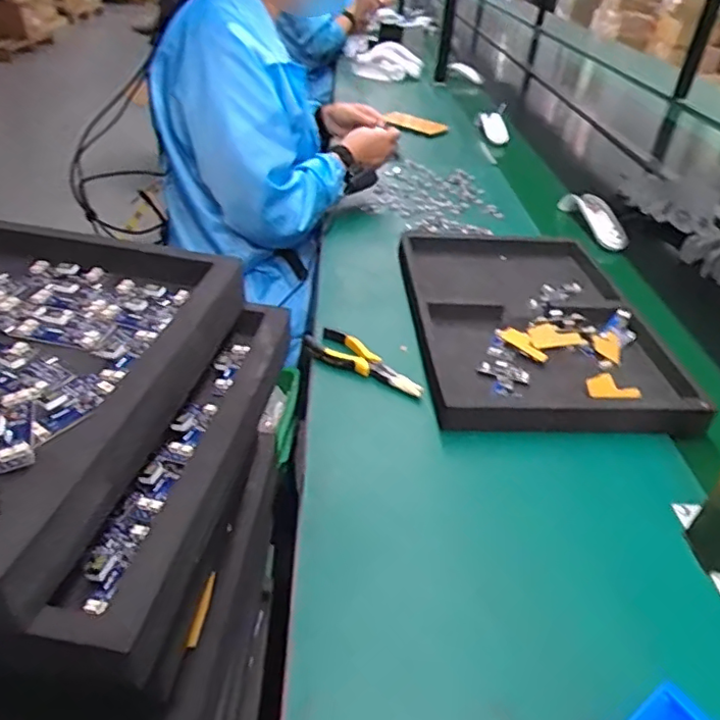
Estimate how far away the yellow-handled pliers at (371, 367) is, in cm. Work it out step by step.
Edges: (304, 340), (423, 388)
Real size across the line of sight ≈ 15.0 cm
Apparent size = √((423 - 304)² + (388 - 340)²) = 128 px
Focal length ≈ 590 px
Distance from the camera = focal length × real size / apparent size = 590 × 15.0 / 128 = 69.1 cm
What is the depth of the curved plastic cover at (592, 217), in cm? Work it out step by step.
Edges: (565, 194), (625, 248)
Real size across the line of sight ≈ 15.0 cm
Apparent size = √((625 - 565)² + (248 - 194)²) = 81 px
Distance from the camera = focal length × real size / apparent size = 590 × 15.0 / 81 = 109.3 cm
